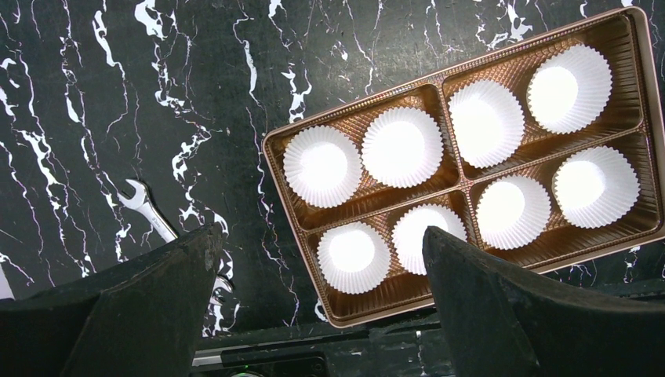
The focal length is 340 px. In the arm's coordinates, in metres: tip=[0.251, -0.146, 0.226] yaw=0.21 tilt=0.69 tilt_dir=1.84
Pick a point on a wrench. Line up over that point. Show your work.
Wrench: at (137, 203)
Where the gripper would land: (331, 175)
Offset right in the picture ≈ -0.214 m
Offset up in the picture ≈ -0.038 m
Picture right, in the arm's axes = (cos(yaw), sin(yaw)) = (cos(0.21), sin(0.21)) = (0.978, 0.208)
Picture up, in the arm's axes = (-sin(yaw), cos(yaw)) = (-0.208, 0.978)
Move = offset right × picture right + offset up × picture up = -0.214 × (0.978, 0.208) + (-0.038) × (-0.208, 0.978) = (-0.201, -0.082) m
Target = tip + move = (0.251, -0.146) + (-0.201, -0.082) = (0.050, -0.228) m
Distance to move = √((-0.201)² + (-0.082)²) = 0.217 m
Lined up already (within 0.02 m)? 0.217 ≥ 0.02, so no
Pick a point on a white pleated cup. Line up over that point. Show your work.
White pleated cup: at (597, 184)
Where the gripper would land: (331, 175)
Offset right in the picture ≈ 0.249 m
Offset up in the picture ≈ -0.005 m
Picture right, in the arm's axes = (cos(yaw), sin(yaw)) = (cos(0.21), sin(0.21)) = (0.978, 0.208)
Picture up, in the arm's axes = (-sin(yaw), cos(yaw)) = (-0.208, 0.978)
Move = offset right × picture right + offset up × picture up = 0.249 × (0.978, 0.208) + (-0.005) × (-0.208, 0.978) = (0.245, 0.047) m
Target = tip + move = (0.251, -0.146) + (0.245, 0.047) = (0.496, -0.099) m
Distance to move = √(0.245² + 0.047²) = 0.249 m
Lined up already (within 0.02 m)? 0.249 ≥ 0.02, so no
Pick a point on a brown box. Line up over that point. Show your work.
Brown box: at (626, 129)
Where the gripper would land: (331, 175)
Offset right in the picture ≈ 0.255 m
Offset up in the picture ≈ 0.046 m
Picture right, in the arm's axes = (cos(yaw), sin(yaw)) = (cos(0.21), sin(0.21)) = (0.978, 0.208)
Picture up, in the arm's axes = (-sin(yaw), cos(yaw)) = (-0.208, 0.978)
Move = offset right × picture right + offset up × picture up = 0.255 × (0.978, 0.208) + 0.046 × (-0.208, 0.978) = (0.240, 0.098) m
Target = tip + move = (0.251, -0.146) + (0.240, 0.098) = (0.491, -0.048) m
Distance to move = √(0.240² + 0.098²) = 0.259 m
Lined up already (within 0.02 m)? 0.259 ≥ 0.02, so no
